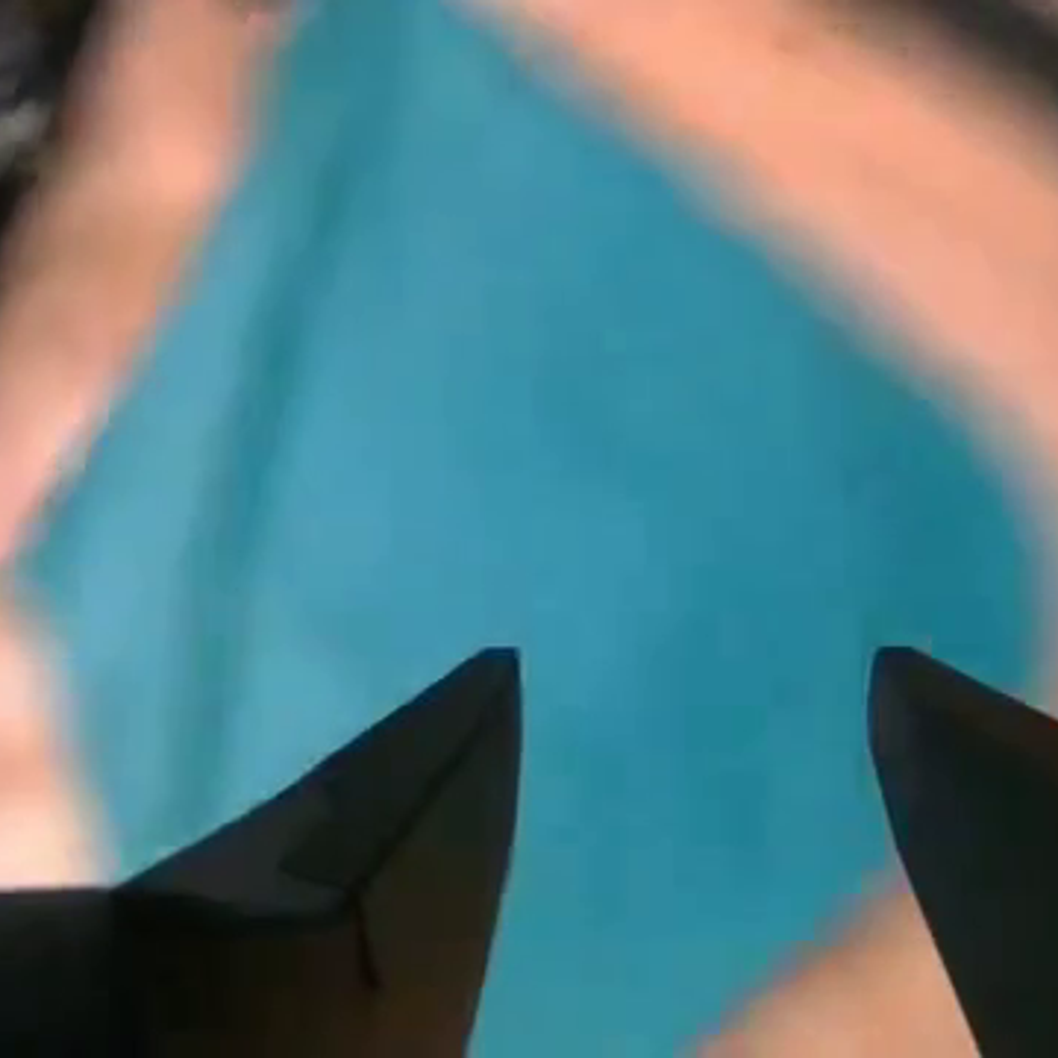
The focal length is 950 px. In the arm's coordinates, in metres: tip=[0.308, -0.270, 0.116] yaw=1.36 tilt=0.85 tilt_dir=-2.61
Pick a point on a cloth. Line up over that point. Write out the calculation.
Cloth: at (504, 424)
Going straight down, the gripper lands at: (1022, 720)
Error right in the picture ≈ -0.160 m
Error up in the picture ≈ 0.101 m
Picture right, in the arm's axes = (cos(yaw), sin(yaw)) = (cos(1.36), sin(1.36)) = (0.209, 0.978)
Picture up, in the arm's axes = (-sin(yaw), cos(yaw)) = (-0.978, 0.209)
Move = error right × picture right + error up × picture up = -0.160 × (0.209, 0.978) + 0.101 × (-0.978, 0.209) = (-0.132, -0.135) m
New position = tip + move = (0.308, -0.270) + (-0.132, -0.135) = (0.176, -0.405) m
Length of the move = √((-0.132)² + (-0.135)²) = 0.189 m
Lined up before the move (within 0.02 m)? 0.189 ≥ 0.02, so no
